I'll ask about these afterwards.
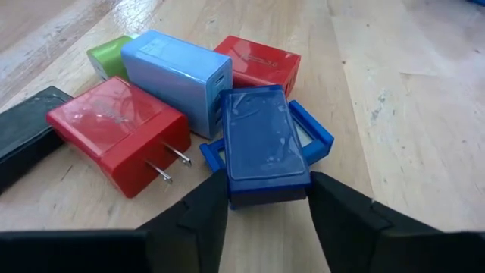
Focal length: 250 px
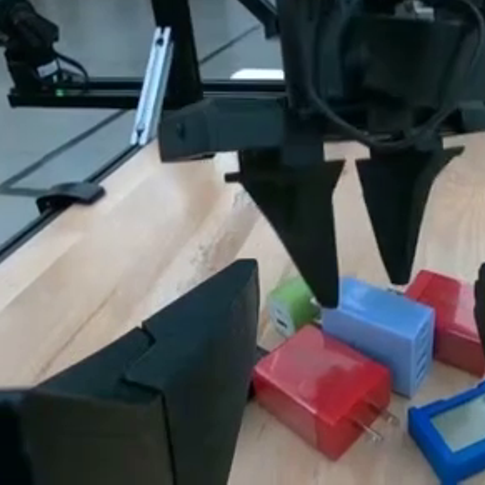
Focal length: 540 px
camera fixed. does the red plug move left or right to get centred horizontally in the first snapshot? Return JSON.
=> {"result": "right"}
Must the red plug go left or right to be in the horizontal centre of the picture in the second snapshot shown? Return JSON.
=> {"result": "left"}
